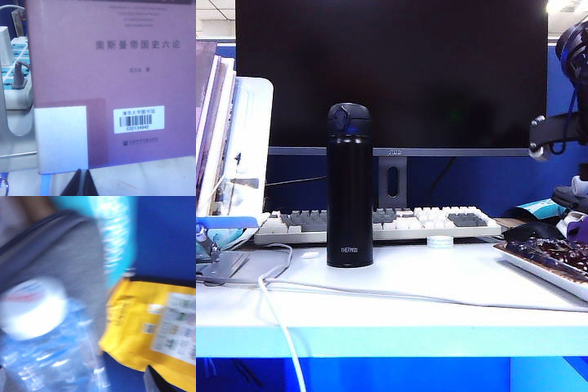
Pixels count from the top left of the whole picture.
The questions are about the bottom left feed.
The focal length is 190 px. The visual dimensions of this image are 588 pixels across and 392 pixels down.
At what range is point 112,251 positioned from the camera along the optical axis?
25.1 cm

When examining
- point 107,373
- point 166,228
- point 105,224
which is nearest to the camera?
point 105,224

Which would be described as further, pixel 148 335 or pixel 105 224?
pixel 148 335

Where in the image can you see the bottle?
(51, 347)

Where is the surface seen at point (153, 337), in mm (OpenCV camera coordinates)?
(101, 79, 340)

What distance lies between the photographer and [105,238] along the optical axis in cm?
23.0

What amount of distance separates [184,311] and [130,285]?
119 millimetres

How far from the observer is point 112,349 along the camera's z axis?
0.366 metres

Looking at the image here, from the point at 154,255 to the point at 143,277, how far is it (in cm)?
6.8

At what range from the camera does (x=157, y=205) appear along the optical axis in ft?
0.887

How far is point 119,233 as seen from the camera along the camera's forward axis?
24.9cm

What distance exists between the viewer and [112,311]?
386 millimetres

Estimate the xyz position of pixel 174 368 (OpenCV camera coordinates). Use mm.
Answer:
(124, 120, 304)

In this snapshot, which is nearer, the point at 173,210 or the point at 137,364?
the point at 173,210

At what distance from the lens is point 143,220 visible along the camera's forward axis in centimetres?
29.8

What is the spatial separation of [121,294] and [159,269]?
0.094 m

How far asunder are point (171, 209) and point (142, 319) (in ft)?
0.645

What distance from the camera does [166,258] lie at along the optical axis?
0.331 m
